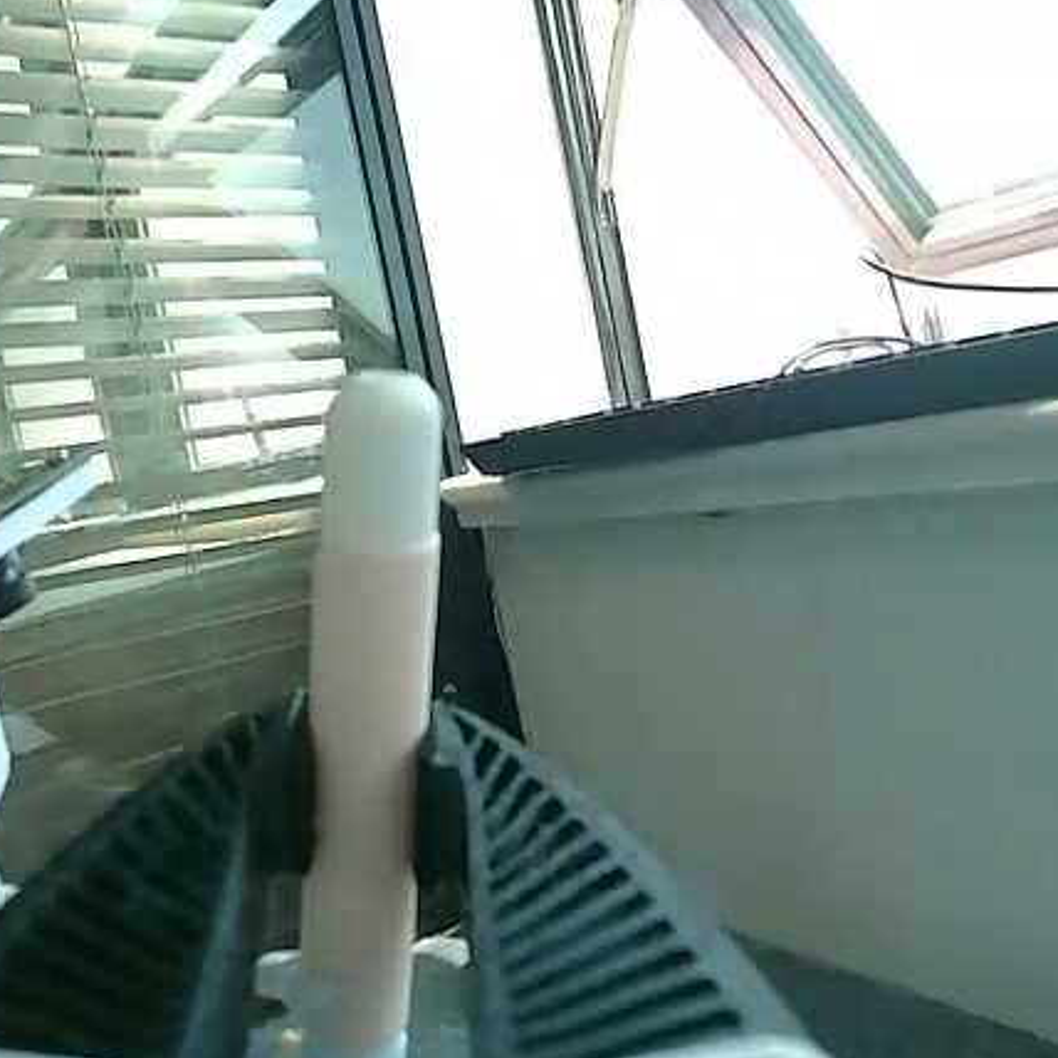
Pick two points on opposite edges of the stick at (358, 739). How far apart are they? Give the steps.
Actual size ≈ 1.1 cm
Endpoints: (313, 737), (419, 743)
Size in pixels = √((419 - 313)² + (743 - 737)²) = 106 px
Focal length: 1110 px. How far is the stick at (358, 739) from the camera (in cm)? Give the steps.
Depth = focal length × actual size / size in pixels = 1110 × 1.1 / 106 = 11.5 cm
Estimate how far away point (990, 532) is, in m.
0.45
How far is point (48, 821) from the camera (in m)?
0.63
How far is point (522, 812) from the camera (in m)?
0.10
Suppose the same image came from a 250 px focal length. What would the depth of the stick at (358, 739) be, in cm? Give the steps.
Depth = focal length × actual size / size in pixels = 250 × 1.1 / 106 = 2.6 cm
